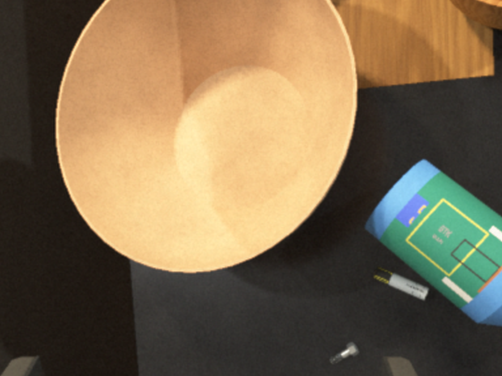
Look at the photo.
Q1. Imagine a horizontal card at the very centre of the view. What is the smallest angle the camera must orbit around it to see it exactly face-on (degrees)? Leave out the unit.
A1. 22

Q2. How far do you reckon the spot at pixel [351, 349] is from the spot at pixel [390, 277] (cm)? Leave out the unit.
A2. 7

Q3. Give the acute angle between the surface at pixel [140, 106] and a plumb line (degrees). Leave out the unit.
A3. 34

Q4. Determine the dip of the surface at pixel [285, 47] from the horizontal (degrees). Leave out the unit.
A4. 54

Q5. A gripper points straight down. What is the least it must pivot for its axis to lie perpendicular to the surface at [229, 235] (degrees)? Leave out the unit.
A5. 56

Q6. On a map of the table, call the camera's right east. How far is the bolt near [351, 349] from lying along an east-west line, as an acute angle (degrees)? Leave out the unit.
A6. 33

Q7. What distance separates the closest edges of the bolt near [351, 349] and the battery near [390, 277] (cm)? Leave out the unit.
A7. 6

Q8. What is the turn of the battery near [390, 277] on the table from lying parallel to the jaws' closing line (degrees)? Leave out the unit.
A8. 24

